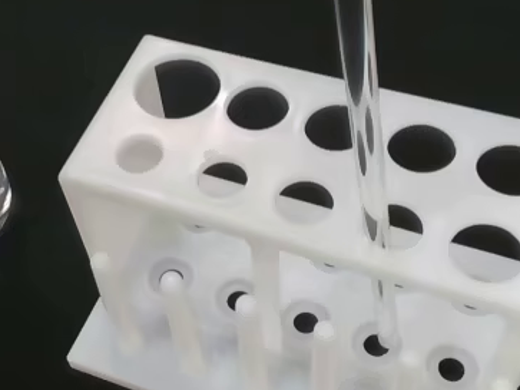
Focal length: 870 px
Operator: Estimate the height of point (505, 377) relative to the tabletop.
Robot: 54 millimetres.
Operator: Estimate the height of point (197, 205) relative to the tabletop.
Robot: 89 millimetres.
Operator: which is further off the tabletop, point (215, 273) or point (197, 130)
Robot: Point (197, 130).
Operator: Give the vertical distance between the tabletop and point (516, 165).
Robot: 67 millimetres.
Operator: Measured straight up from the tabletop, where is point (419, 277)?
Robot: 88 millimetres.
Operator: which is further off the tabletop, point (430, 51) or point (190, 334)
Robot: Point (190, 334).
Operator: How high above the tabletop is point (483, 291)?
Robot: 88 millimetres.
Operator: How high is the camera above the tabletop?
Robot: 315 millimetres.
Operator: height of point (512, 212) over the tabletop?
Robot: 87 millimetres.
